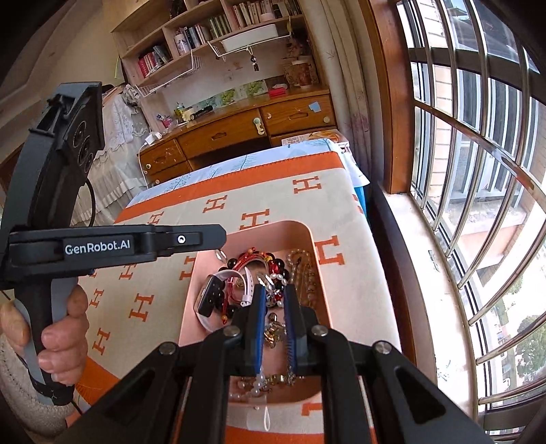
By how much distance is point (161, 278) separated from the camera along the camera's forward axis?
0.282 meters

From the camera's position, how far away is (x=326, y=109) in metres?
0.815

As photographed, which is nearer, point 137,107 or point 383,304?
point 383,304

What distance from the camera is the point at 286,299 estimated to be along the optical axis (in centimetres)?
10.6

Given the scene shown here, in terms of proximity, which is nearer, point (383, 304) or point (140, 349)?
point (383, 304)

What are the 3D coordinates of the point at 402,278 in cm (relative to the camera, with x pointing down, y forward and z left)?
(15.4, 63.3, -46.2)

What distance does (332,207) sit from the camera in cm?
28.5

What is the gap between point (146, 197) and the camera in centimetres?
56.5

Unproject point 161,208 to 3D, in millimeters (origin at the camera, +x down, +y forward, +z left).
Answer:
(-65, 457, 275)

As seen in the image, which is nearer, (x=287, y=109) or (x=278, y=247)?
(x=278, y=247)

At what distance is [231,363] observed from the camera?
69mm

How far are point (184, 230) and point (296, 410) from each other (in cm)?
16.5

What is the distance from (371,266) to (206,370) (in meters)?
0.193

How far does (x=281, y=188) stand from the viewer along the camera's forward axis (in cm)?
35.8

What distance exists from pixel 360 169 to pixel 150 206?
97.2 cm

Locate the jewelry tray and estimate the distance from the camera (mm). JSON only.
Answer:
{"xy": [319, 273], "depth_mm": 164}

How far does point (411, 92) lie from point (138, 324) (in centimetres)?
92.2

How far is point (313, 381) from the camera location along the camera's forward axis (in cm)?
12.8
